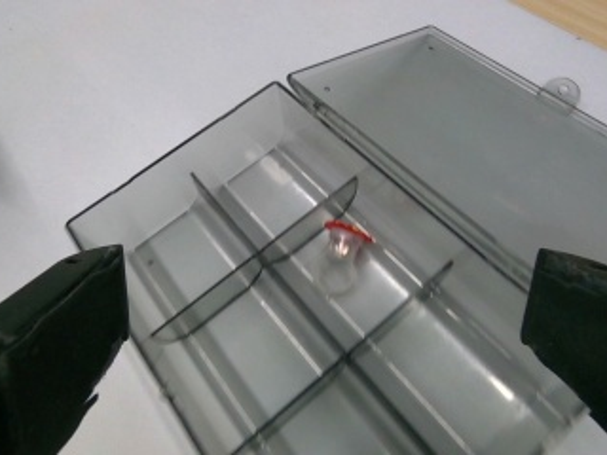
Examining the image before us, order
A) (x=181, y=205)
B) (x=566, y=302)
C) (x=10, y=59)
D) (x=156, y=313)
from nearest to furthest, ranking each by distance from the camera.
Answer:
1. (x=566, y=302)
2. (x=156, y=313)
3. (x=181, y=205)
4. (x=10, y=59)

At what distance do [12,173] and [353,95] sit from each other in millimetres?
226

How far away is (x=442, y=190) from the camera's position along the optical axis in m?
0.220

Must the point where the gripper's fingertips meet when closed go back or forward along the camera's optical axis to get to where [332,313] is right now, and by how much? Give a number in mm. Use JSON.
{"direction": "forward", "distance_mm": 81}

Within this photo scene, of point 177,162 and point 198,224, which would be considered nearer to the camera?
point 177,162

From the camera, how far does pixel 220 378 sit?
0.615 ft

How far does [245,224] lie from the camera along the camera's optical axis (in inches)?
8.72

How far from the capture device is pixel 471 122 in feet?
0.782

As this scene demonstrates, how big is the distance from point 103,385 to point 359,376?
12.1 cm

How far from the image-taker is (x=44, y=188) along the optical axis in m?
0.250

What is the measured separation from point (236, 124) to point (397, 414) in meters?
0.153

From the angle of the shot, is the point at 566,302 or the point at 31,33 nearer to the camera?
the point at 566,302

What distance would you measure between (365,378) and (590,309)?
119mm

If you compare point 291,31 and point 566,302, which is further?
point 291,31

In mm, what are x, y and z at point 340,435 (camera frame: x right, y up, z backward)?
(15, -87, -172)

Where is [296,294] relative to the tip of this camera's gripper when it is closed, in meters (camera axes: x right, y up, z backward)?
(-0.006, -0.026, -0.087)

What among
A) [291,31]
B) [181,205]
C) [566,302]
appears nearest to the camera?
[566,302]

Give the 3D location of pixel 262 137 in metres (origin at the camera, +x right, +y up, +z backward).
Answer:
(-0.023, 0.050, -0.230)

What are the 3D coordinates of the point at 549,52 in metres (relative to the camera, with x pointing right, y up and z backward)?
(0.147, 0.106, -0.254)

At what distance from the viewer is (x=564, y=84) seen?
0.784ft

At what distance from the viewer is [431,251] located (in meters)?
0.197

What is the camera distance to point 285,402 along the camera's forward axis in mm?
179

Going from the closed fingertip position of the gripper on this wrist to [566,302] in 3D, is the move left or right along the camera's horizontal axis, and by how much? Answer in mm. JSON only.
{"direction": "right", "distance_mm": 46}

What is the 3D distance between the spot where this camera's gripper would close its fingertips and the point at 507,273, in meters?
0.087

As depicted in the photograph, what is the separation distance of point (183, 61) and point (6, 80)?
0.470 ft

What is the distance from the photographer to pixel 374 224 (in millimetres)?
213
